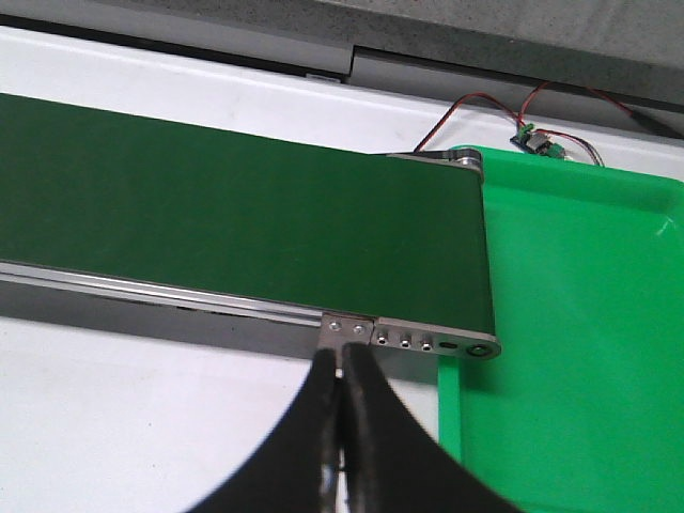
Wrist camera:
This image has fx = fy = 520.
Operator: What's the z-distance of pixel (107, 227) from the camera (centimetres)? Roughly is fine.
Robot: 34 centimetres
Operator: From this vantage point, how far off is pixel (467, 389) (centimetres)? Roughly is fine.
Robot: 37 centimetres
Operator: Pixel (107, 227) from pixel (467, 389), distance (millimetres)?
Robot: 266 millimetres
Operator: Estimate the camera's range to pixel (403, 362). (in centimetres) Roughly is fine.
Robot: 38 centimetres
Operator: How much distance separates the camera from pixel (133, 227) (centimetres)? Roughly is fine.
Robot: 34 centimetres
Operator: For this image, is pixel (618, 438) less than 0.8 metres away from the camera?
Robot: Yes
